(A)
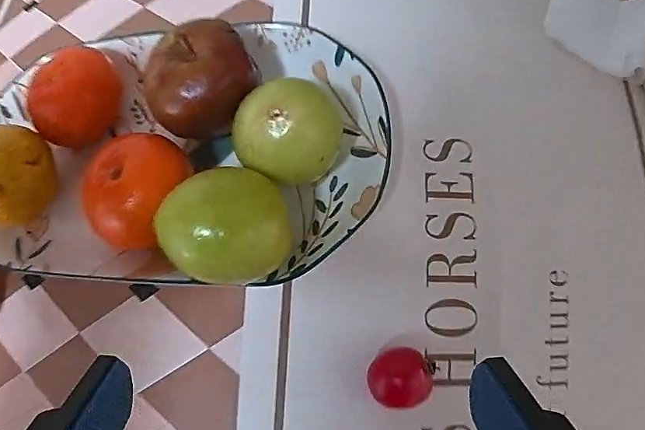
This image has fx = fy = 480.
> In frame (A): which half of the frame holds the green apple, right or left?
Left
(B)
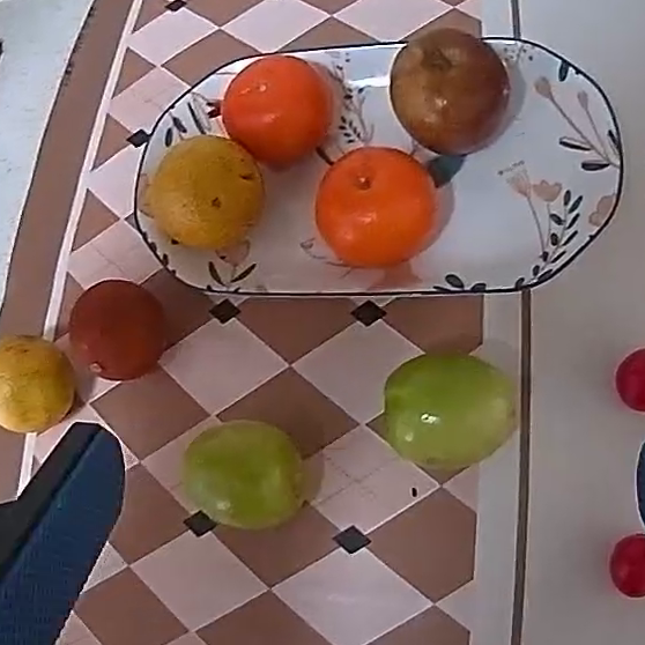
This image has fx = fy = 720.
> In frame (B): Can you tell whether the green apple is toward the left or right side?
Right
